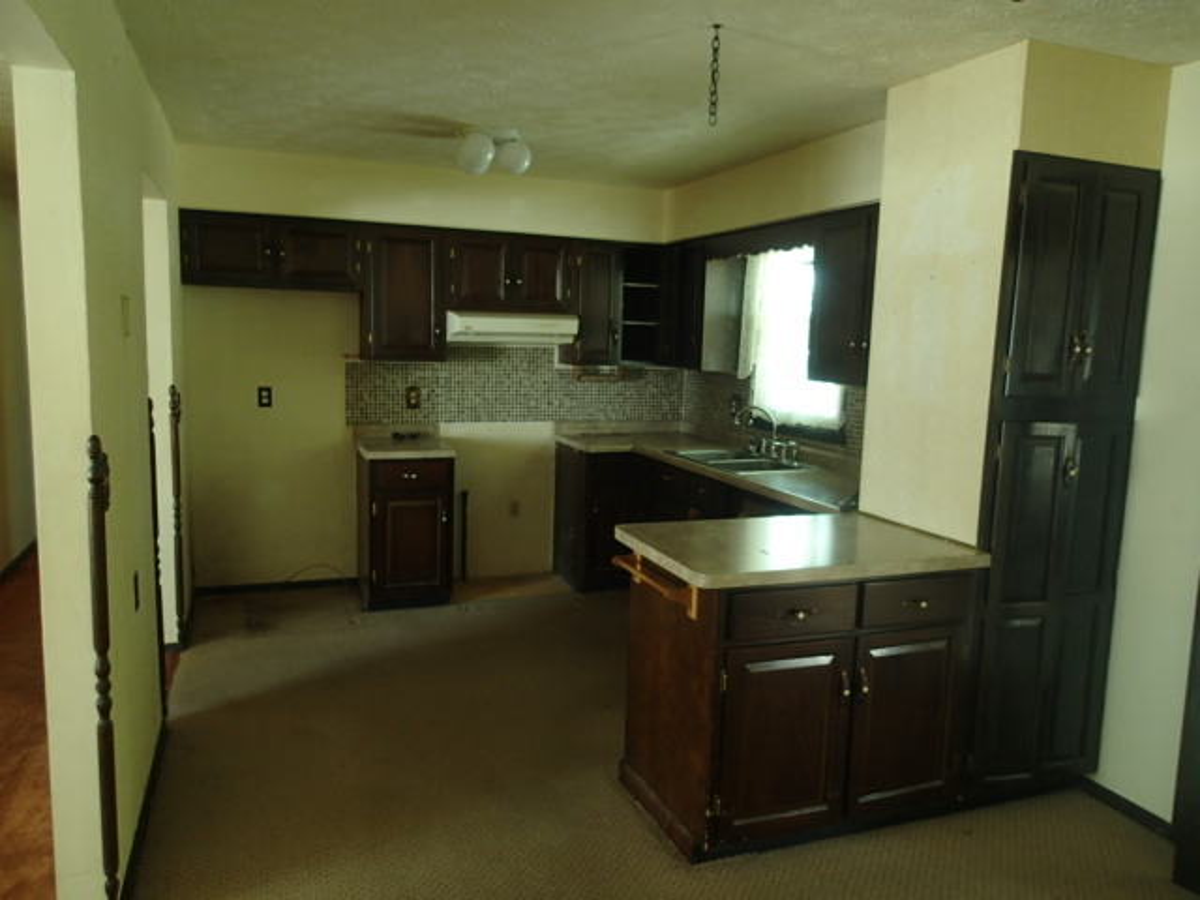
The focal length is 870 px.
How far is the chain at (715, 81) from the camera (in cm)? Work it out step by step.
Edges: (716, 23), (712, 126)
Real size ≈ 30.7 cm
Apparent size = √((716 - 712)² + (126 - 23)²) = 103 px
Distance from the camera = focal length × real size / apparent size = 870 × 30.7 / 103 = 259.3 cm
